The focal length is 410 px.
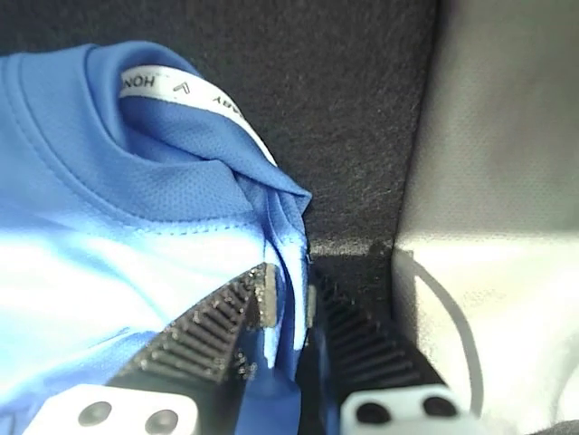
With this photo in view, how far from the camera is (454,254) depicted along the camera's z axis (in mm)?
146

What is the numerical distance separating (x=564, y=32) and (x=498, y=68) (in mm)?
23

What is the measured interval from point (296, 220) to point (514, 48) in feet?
0.292

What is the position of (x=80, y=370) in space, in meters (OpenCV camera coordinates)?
(-0.069, 0.053, 0.139)

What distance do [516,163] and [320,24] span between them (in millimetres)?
81

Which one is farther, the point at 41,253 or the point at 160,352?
the point at 41,253

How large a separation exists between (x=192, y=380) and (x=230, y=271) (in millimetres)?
51

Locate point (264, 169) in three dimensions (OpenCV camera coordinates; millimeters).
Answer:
(-7, -14, 131)

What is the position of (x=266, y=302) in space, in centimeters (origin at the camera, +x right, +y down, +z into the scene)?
(-0.6, 2.8, 12.8)

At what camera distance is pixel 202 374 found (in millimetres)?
88

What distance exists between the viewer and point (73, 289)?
0.444ft

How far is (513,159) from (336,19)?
7.5 centimetres

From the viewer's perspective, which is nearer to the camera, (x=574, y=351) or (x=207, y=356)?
(x=207, y=356)

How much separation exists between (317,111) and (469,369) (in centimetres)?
10.7

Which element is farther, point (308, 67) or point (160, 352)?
point (308, 67)

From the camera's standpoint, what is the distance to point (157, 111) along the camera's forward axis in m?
0.128

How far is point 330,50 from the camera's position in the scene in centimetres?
14.0

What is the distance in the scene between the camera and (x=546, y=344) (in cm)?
14.7

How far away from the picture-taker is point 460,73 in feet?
0.444

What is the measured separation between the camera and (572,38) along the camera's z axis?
0.427 feet

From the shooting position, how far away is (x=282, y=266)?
0.136 meters
